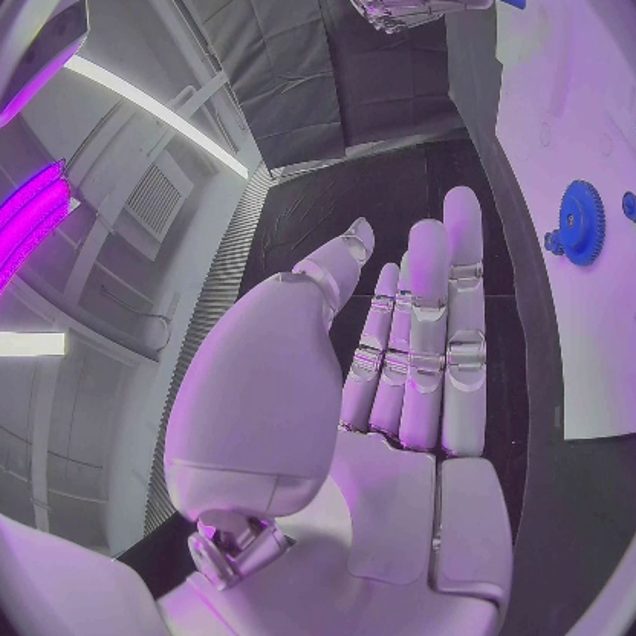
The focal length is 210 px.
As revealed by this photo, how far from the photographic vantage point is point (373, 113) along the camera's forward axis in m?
0.887

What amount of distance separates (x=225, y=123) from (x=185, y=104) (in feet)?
2.753

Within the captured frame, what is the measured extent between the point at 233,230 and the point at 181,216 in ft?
2.463

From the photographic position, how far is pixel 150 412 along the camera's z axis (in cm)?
116.1

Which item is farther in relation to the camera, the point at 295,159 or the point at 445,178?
the point at 295,159

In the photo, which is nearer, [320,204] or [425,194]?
[425,194]

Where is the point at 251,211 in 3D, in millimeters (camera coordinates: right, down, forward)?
(-479, -606, 1367)

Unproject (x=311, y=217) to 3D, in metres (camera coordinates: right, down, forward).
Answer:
(-0.038, -0.421, 1.038)

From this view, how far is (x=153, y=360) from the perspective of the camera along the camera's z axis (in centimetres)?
129.1

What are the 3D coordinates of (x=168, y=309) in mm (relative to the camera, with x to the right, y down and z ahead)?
(-1172, -47, 1392)

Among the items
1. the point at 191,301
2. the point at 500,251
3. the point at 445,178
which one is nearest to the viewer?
the point at 500,251

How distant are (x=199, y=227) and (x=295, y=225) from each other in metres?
1.186

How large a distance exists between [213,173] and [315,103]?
1592mm

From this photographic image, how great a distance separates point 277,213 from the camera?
1.188 m

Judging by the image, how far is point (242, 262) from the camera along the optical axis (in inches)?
47.19

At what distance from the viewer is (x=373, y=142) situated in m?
1.044

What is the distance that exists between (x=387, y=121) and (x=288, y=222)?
0.726 m

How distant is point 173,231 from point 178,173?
464mm

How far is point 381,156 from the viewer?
0.985 meters

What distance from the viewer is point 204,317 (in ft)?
3.966

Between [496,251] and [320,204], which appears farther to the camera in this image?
[320,204]

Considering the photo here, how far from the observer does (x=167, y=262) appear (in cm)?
153.3

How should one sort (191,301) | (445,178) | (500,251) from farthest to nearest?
1. (191,301)
2. (445,178)
3. (500,251)
